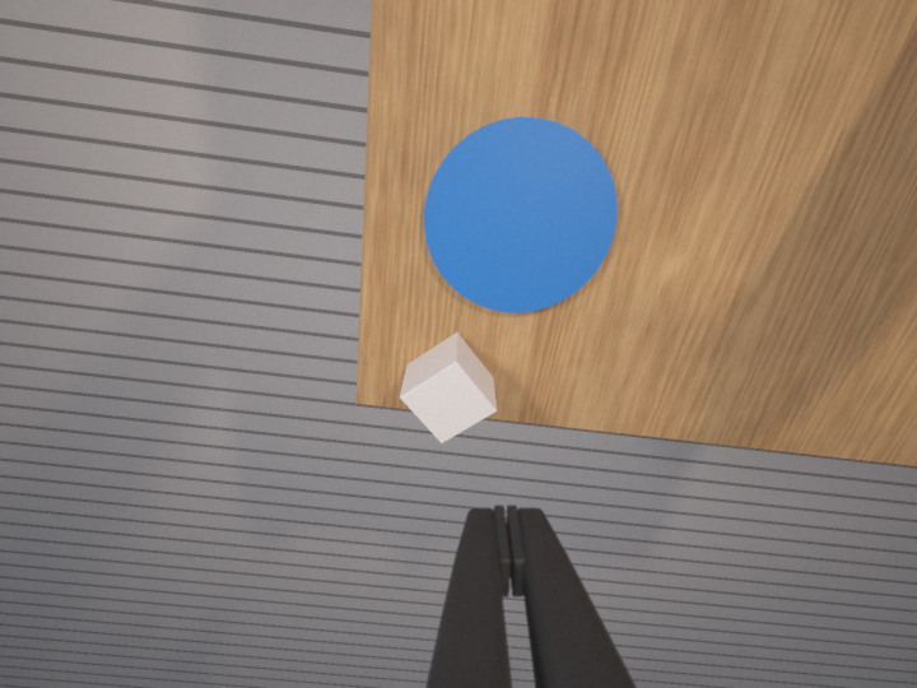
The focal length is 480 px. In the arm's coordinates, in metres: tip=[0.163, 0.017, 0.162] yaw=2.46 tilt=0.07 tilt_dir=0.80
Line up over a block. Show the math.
Block: pixel (448, 389)
Going straight down, the gripper lands at: (482, 298)
Offset right in the picture ≈ -0.017 m
Offset up in the picture ≈ -0.036 m
Picture right, in the arm's axes = (cos(yaw), sin(yaw)) = (cos(2.46), sin(2.46)) = (-0.777, 0.630)
Picture up, in the arm's axes = (-sin(yaw), cos(yaw)) = (-0.630, -0.777)
Move = offset right × picture right + offset up × picture up = -0.017 × (-0.777, 0.630) + (-0.036) × (-0.630, -0.777) = (0.036, 0.017) m
New position = tip + move = (0.163, 0.017) + (0.036, 0.017) = (0.199, 0.034) m
Length of the move = √(0.036² + 0.017²) = 0.040 m
Lined up before moving (within 0.02 m)? 0.040 ≥ 0.02, so no
